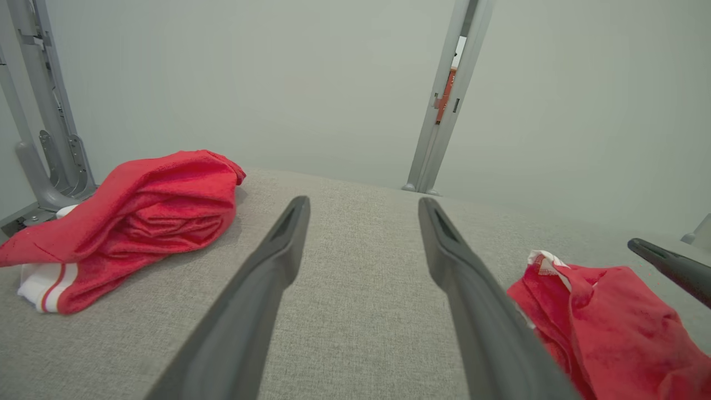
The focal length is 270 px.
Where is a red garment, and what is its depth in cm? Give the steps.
Position in the image: (156, 213)
Endpoints: (103, 182), (145, 265)
Size in the image = sqrt((145 - 103)^2 + (265 - 182)^2) = 93 px
Actual size ≈ 8.0 cm
Depth = focal length * actual size / size in the image = 270 * 8.0 / 93 = 23.2 cm
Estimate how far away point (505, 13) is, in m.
0.580
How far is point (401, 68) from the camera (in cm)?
65.1
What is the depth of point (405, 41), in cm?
62.5
